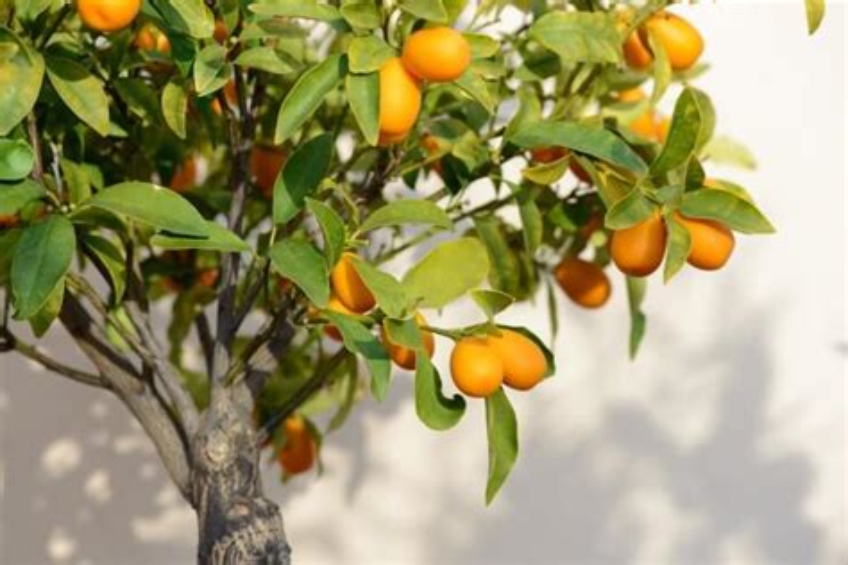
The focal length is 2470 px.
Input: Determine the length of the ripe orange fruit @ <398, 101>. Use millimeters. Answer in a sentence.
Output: The estimate for the length of the ripe orange fruit @ <398, 101> is 36mm.
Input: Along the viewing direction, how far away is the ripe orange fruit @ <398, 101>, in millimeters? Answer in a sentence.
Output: The estimated depth of the ripe orange fruit @ <398, 101> from the camera is 1059mm.
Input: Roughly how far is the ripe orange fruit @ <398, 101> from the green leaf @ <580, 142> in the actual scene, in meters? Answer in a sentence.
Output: The vector from the ripe orange fruit @ <398, 101> to the green leaf @ <580, 142> has a length of 0.089m.
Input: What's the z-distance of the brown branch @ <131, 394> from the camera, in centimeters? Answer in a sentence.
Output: The brown branch @ <131, 394> sits 122.1cm from the camera.
